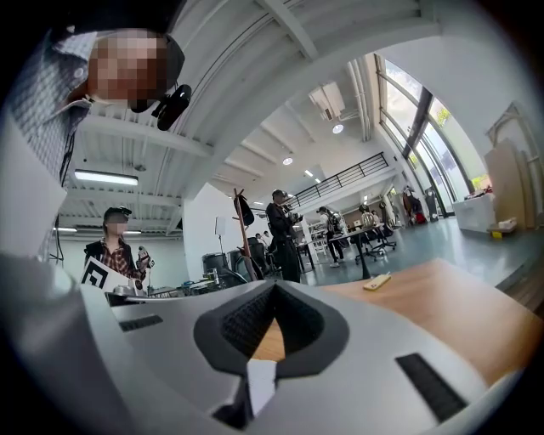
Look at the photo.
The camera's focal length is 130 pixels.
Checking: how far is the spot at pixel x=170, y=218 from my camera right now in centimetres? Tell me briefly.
369 cm from the camera.
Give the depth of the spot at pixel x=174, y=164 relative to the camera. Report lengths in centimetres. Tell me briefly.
Maybe 190 cm.
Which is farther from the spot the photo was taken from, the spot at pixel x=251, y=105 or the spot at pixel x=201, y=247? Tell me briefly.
The spot at pixel x=201, y=247 is the more distant one.
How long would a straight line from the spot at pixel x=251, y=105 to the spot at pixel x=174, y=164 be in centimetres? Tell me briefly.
Best guess: 171 cm.
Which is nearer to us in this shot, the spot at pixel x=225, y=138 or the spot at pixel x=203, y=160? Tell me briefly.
I'd say the spot at pixel x=225, y=138.
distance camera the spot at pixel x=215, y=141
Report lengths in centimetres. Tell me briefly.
It's about 177 cm away.
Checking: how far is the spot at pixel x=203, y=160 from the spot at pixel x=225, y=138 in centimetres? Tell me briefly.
~65 cm
